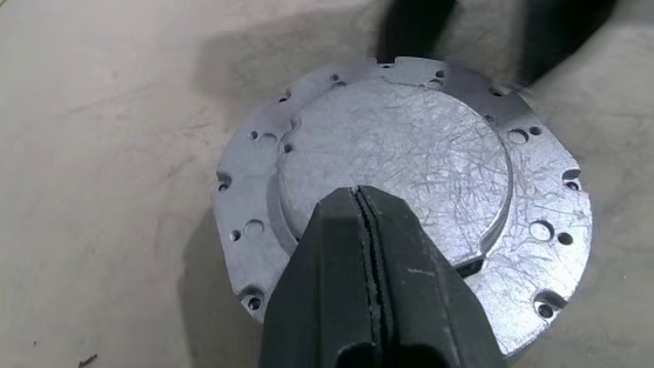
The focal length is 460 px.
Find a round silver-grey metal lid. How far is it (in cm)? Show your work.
Pixel: (419, 129)
Endpoints: (217, 171), (590, 224)
Size in pixels = sqrt((590 - 217)^2 + (224 - 171)^2) = 377 px
True size ≈ 9.1 cm
Distance from the camera = focal length * true size / size in pixels = 460 * 9.1 / 377 = 11.1 cm
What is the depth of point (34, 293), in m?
0.140
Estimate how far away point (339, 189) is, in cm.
9.5
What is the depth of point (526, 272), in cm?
9.7
